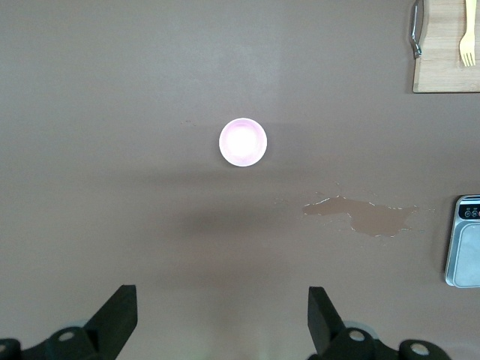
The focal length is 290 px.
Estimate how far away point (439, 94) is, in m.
0.54
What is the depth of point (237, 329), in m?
0.64
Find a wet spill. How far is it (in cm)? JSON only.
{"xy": [370, 219], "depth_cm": 59.5}
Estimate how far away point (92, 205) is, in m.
0.56
